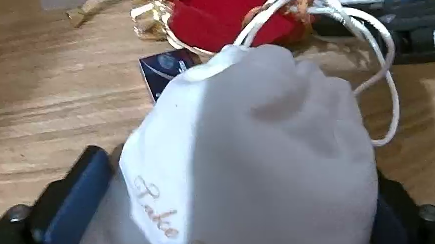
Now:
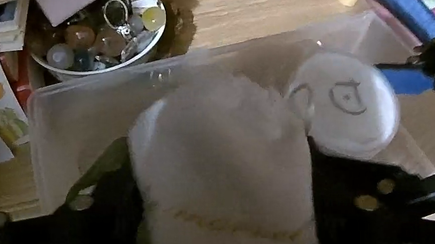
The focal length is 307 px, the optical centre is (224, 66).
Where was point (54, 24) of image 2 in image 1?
out of view
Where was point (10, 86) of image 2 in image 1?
out of view
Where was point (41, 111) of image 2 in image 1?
out of view
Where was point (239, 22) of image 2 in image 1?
out of view
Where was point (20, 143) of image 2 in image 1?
out of view
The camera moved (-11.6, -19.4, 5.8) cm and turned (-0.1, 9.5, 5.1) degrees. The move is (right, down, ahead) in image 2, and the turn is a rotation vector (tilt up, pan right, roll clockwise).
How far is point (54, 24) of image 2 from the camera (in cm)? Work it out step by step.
Same point in image 1: out of view, so can't triangulate
Depth by eye: about 17.1 cm
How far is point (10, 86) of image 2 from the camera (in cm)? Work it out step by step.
Same point in image 1: out of view, so can't triangulate
Depth by eye: about 14.9 cm
